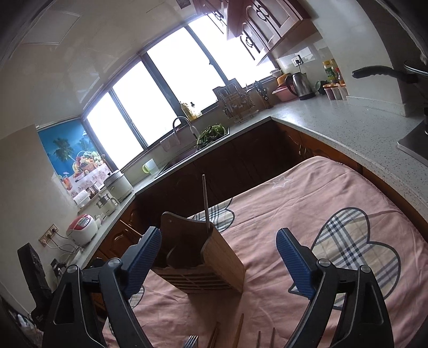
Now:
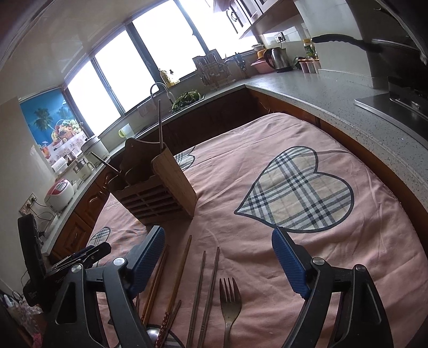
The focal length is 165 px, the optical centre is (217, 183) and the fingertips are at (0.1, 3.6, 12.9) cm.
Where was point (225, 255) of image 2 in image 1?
[281, 334]
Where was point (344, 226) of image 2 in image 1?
[390, 299]
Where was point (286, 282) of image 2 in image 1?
out of view
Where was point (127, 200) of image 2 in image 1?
[169, 276]
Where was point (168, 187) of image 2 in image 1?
[220, 274]
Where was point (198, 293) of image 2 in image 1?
out of view
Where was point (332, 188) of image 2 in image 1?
[383, 260]
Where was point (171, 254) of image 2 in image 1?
[222, 332]
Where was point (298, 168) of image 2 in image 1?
[352, 238]
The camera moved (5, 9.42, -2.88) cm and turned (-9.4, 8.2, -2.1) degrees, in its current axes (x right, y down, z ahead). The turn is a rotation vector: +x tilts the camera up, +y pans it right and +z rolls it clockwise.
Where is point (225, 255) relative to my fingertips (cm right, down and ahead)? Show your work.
Same point in image 1: (281, 334)
Lens distortion: too large to triangulate
Depth by eye ≈ 22.7 cm
Right of the camera ≈ 1.2 cm
Down from the camera ≈ 10.5 cm
From the fingertips = (right, down, depth) − fingertips = (1.2, 10.5, 22.7) − (0.1, 3.6, 12.9) = (1.1, 6.9, 9.8) cm
Between the fingers? no
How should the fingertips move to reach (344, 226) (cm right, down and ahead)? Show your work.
Same point in image 1: (390, 299)
Lens distortion: too large to triangulate
Depth by eye ≈ 16.2 cm
Right of the camera ≈ 16.6 cm
Down from the camera ≈ 5.5 cm
From the fingertips = (right, down, depth) − fingertips = (16.6, 5.5, 16.2) − (0.1, 3.6, 12.9) = (16.5, 1.9, 3.3) cm
Between the fingers? no
